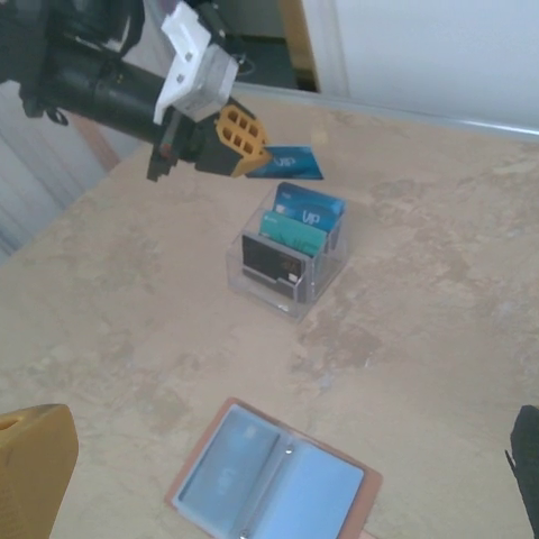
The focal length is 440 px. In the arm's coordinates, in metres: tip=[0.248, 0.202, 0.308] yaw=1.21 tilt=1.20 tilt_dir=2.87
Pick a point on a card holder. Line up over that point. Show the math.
Card holder: pixel (272, 484)
Going straight down, the gripper lands: below the image
Gap right in the image ~ -0.088 m
Gap up in the image ~ 0.071 m
Image right, in the arm's axes = (cos(yaw), sin(yaw)) = (cos(1.21), sin(1.21)) = (0.353, 0.936)
Image up, in the arm's axes = (-sin(yaw), cos(yaw)) = (-0.936, 0.353)
Move = gap right * image right + gap up * image up = -0.088 * (0.353, 0.936) + 0.071 * (-0.936, 0.353) = (-0.098, -0.057) m
Target = tip + move = (0.248, 0.202) + (-0.098, -0.057) = (0.150, 0.145) m
Length of the move = sqrt((-0.098)**2 + (-0.057)**2) = 0.113 m
Already lined up (within 0.02 m)? 0.113 >= 0.02, so no
